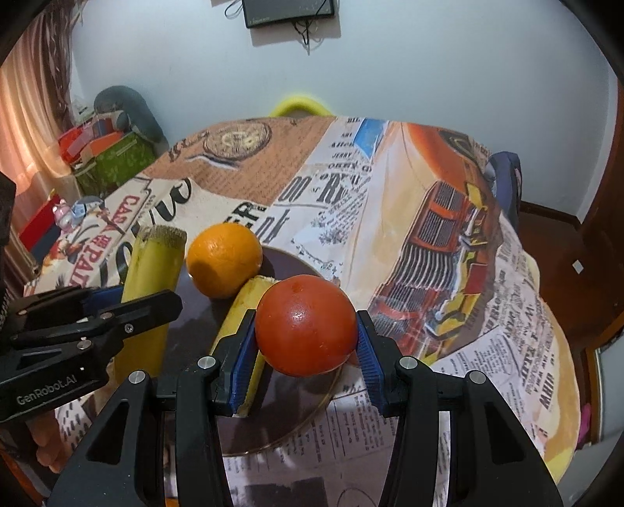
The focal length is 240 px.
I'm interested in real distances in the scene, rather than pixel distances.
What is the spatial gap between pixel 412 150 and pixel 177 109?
1380 millimetres

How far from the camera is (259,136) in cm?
41.5

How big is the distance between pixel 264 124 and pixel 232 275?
1.287ft

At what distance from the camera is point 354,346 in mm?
99

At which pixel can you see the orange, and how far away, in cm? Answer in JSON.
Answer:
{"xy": [225, 259], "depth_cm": 17.2}

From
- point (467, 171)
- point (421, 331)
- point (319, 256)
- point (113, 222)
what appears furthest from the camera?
point (113, 222)

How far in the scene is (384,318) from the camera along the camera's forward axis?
180mm

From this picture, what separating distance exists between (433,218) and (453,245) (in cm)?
3.9

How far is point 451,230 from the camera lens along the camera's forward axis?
233mm

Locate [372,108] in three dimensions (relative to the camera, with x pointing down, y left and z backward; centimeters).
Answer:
(-71.5, -32.2, -95.5)

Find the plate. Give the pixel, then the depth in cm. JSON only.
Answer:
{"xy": [285, 410], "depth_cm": 13.6}

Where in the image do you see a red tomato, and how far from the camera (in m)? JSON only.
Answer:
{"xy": [306, 324], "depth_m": 0.091}

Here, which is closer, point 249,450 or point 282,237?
point 249,450

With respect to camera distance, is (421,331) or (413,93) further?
(413,93)

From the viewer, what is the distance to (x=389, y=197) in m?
0.263

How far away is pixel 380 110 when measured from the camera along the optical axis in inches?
37.65

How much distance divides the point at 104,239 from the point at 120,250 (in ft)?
0.247

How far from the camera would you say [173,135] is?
1204 millimetres

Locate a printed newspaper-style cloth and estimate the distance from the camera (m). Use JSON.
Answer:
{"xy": [429, 234], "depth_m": 0.231}

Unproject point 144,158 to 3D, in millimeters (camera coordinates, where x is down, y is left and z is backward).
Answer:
(-635, 1022, -1192)

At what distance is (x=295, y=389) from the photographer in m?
0.149
